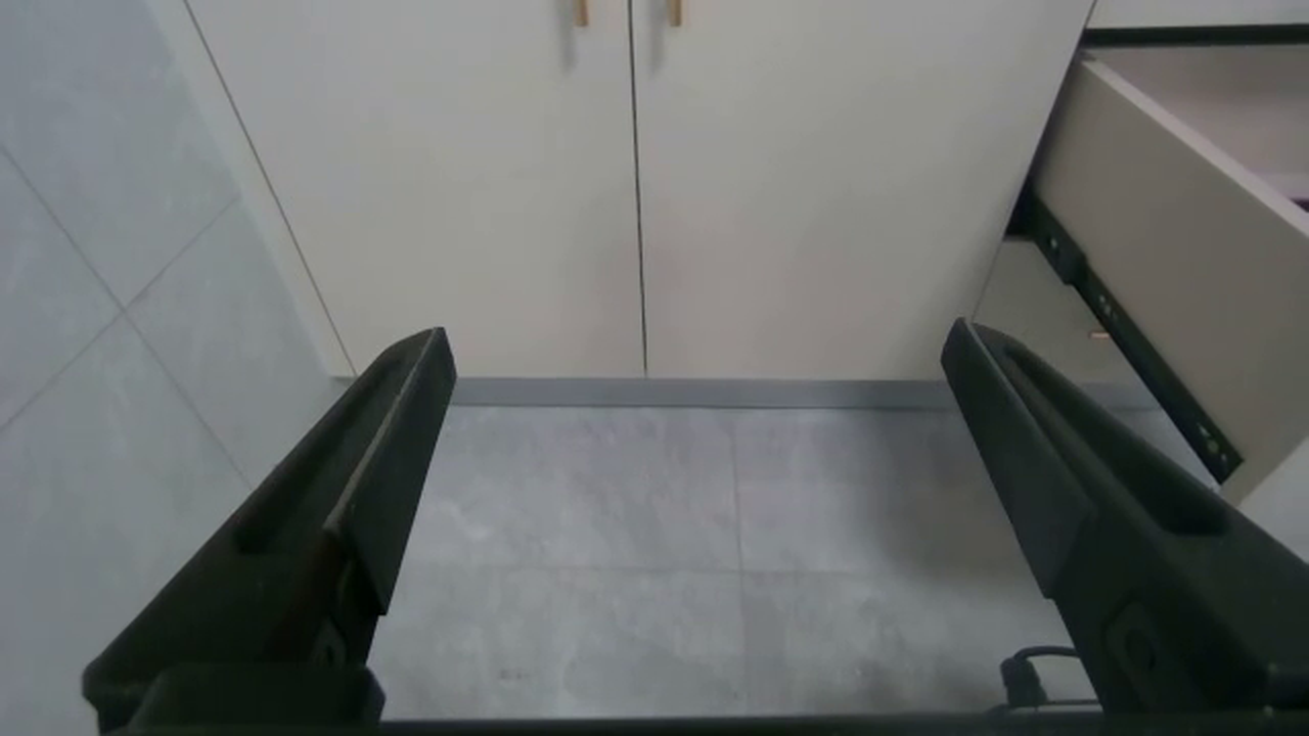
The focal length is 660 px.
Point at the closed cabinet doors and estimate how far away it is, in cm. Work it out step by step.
Location: (612, 185)
Opposite edges: (273, 188), (635, 188)
Size in pixels = 635 - 273 = 362 px
Actual size ~ 39.1 cm
Depth = focal length * actual size / size in pixels = 660 * 39.1 / 362 = 71.3 cm
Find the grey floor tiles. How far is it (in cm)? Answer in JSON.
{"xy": [612, 534], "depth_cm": 85.2}
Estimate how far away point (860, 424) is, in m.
0.983
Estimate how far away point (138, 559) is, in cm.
57.9
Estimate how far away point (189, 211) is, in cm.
63.8
